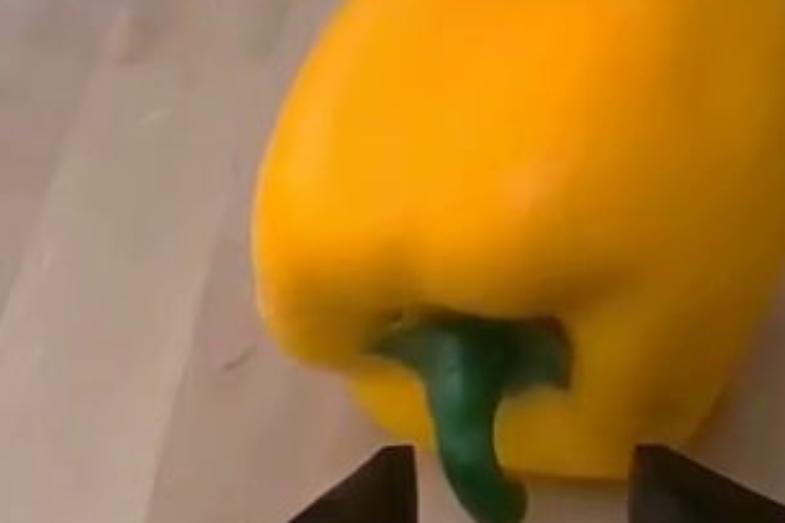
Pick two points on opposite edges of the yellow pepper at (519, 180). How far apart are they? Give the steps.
Real span ≈ 6.7 cm
Edge pixels: (302, 68), (766, 308)
Span in pixels = √((766 − 302)² + (308 − 68)²) = 522 px
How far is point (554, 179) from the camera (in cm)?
8.8
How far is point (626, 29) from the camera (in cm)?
9.1
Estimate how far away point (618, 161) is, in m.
0.089
